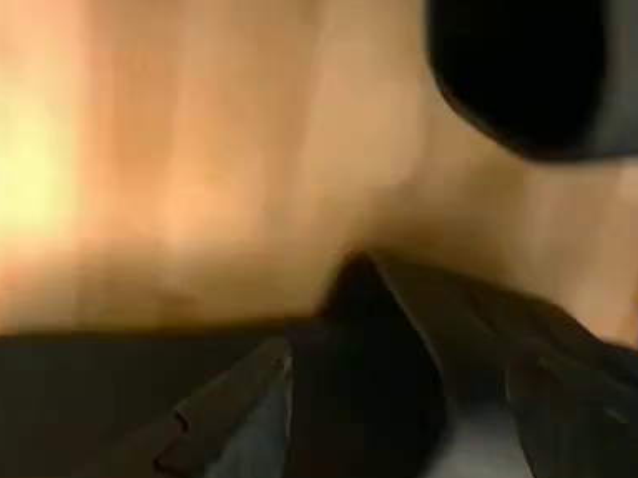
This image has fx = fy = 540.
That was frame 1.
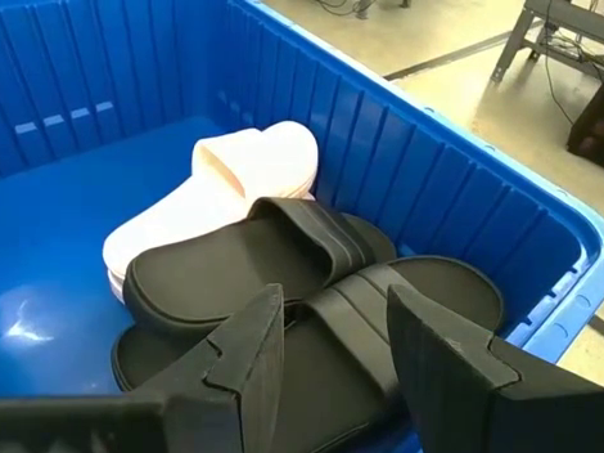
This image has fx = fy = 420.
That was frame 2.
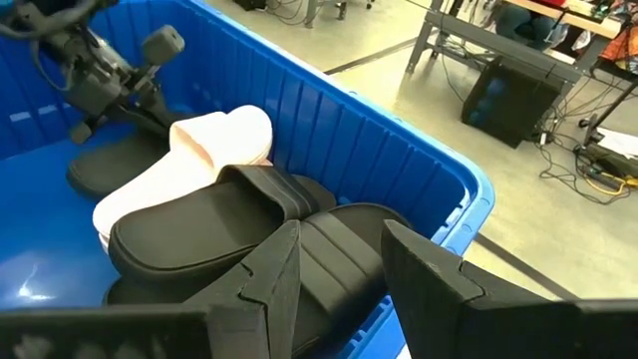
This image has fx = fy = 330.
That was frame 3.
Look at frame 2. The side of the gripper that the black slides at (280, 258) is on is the left.
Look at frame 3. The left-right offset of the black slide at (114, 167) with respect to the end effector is 284mm left.
